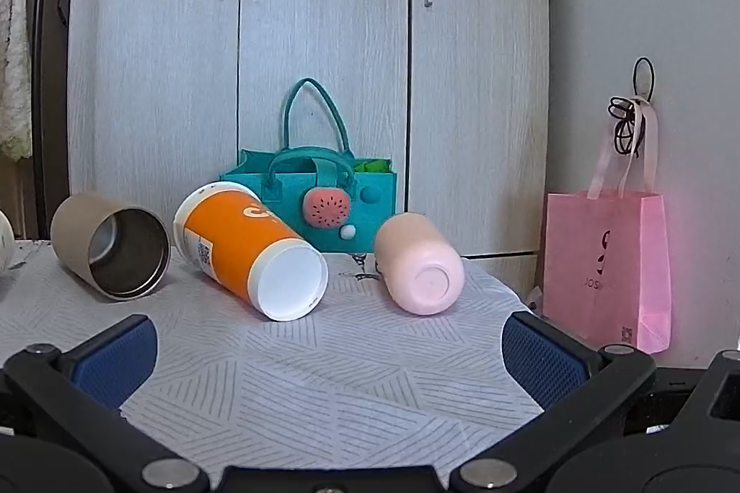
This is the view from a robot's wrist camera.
If the tan metal-lined cup at (x=114, y=246) gets picked up only if it is not closer to the camera than the teal handbag, does the tan metal-lined cup at (x=114, y=246) get picked up?
=> no
If the image were rotated 180 degrees, which side of the teal handbag would the tan metal-lined cup at (x=114, y=246) be on, left or right?
=> right
Which side edge of the image does the teal handbag fail to be nearer to than the orange cup at (x=222, y=229), left or right?
=> left
What sign is the orange cup at (x=222, y=229)'s horizontal offset from centre if leftward counts as positive, positive or negative?
=> positive
If the robot shifts sideways to the camera's right, does it go toward or away from the pink gift bag at (x=607, y=252)?
=> toward
Where, left or right, would the pink gift bag at (x=607, y=252) be in a top-bottom flipped copy of the picture?
=> right
